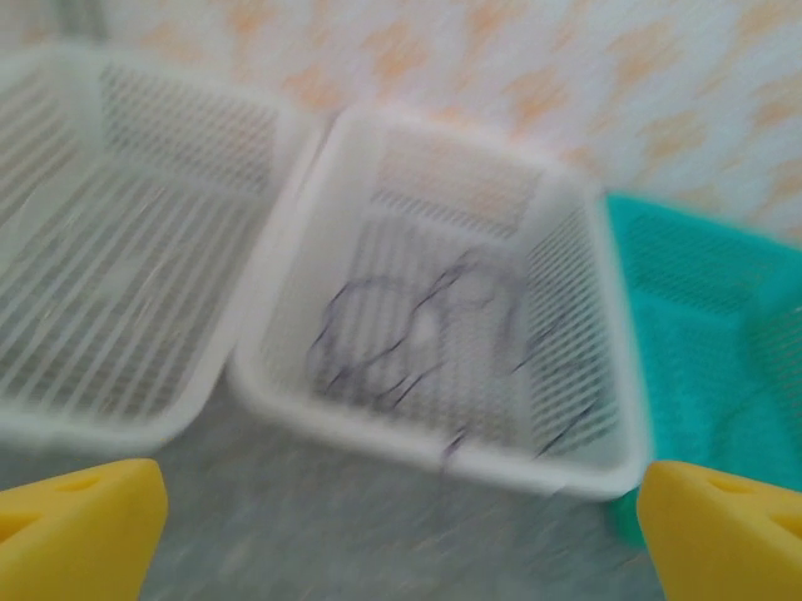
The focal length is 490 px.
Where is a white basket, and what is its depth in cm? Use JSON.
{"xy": [405, 194], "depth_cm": 53.8}
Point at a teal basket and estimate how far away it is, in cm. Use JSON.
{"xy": [714, 288], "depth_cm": 54.8}
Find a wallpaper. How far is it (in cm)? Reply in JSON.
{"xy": [669, 97], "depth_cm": 45.6}
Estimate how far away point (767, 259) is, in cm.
52.0
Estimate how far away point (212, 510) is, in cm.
32.3
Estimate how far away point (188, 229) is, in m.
0.467
